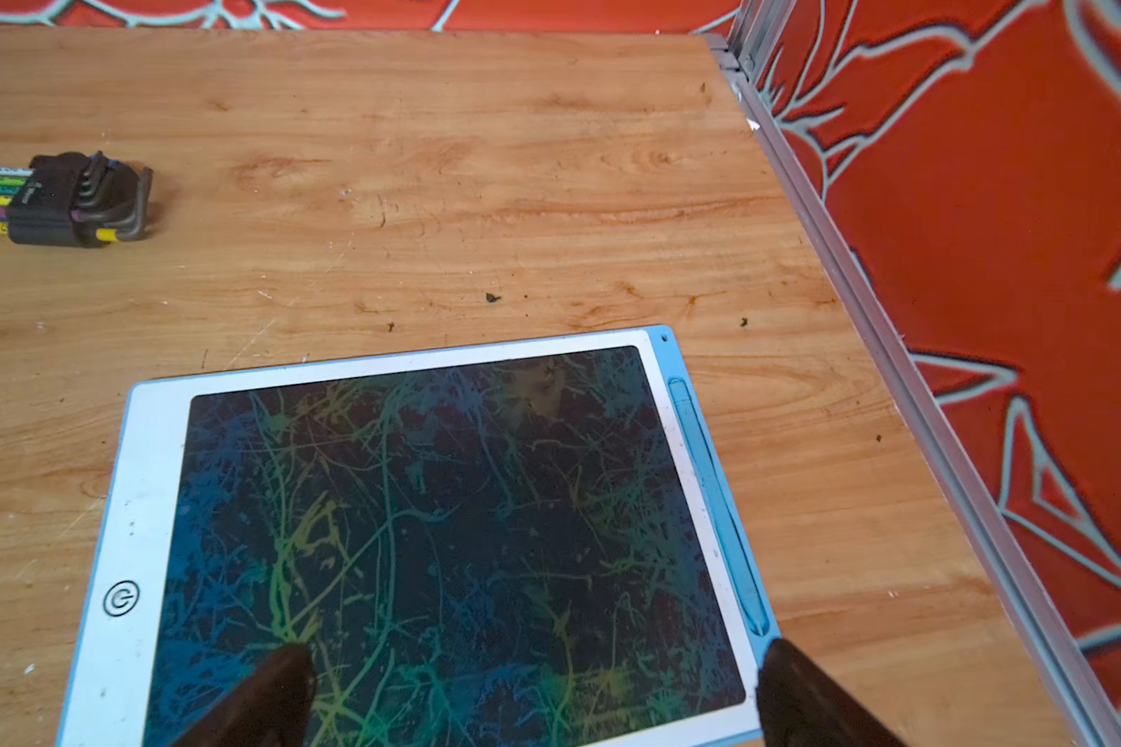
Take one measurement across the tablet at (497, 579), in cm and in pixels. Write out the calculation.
Physical size ≈ 28.3 cm
Edge pixels: (83, 624), (749, 553)
Size in pixels = √((749 - 83)² + (624 - 553)²) = 670 px
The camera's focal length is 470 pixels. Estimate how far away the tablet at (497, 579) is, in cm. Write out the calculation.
Distance = focal length · physical size / size in pixels = 470 · 28.3 / 670 = 19.9 cm
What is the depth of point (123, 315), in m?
0.253
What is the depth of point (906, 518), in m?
0.241
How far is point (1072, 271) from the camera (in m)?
0.249
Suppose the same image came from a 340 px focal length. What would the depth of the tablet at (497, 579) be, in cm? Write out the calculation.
Distance = focal length · physical size / size in pixels = 340 · 28.3 / 670 = 14.4 cm
